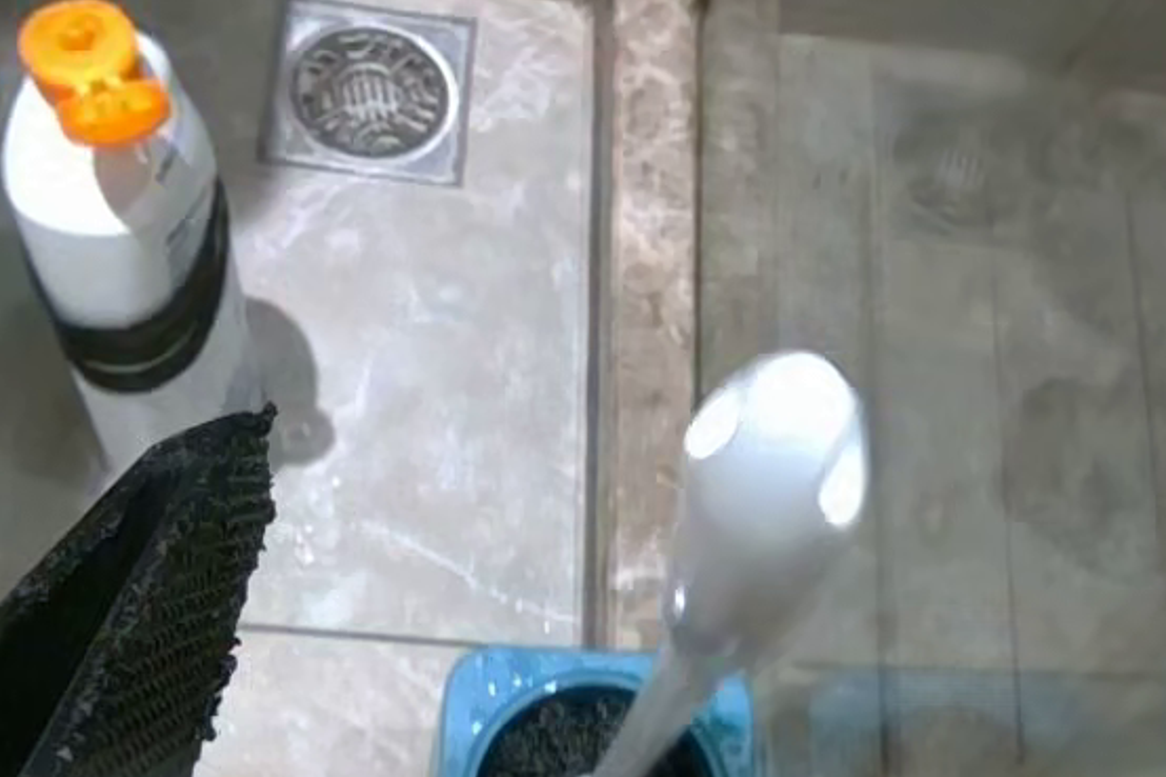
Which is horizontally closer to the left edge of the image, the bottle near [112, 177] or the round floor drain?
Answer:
the bottle
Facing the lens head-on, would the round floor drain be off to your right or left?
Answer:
right
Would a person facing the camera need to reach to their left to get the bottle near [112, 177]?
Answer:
no
